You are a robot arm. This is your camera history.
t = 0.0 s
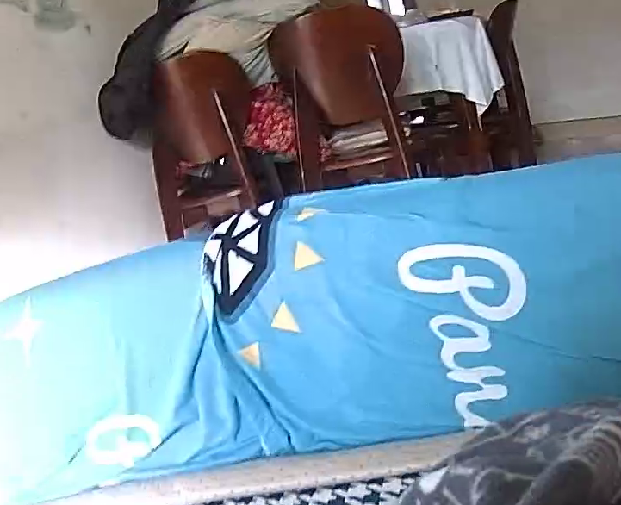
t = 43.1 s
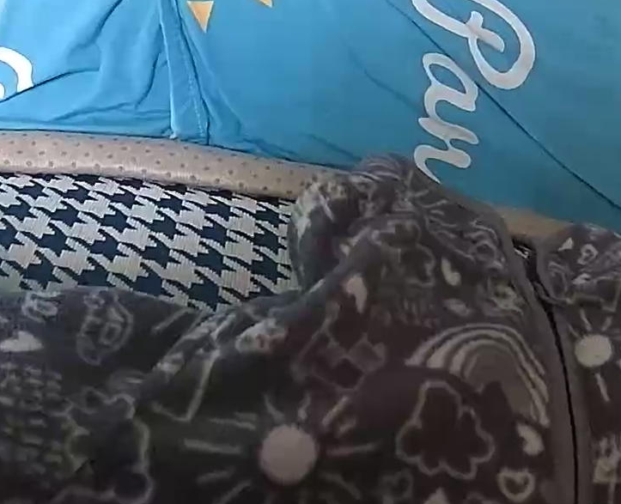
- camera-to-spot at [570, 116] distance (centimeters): 39
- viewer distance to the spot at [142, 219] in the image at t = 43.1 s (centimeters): 31
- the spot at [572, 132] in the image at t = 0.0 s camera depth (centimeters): 374
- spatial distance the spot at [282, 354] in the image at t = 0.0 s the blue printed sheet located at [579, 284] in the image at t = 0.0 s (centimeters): 21
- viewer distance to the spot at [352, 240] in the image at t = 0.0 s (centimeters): 45
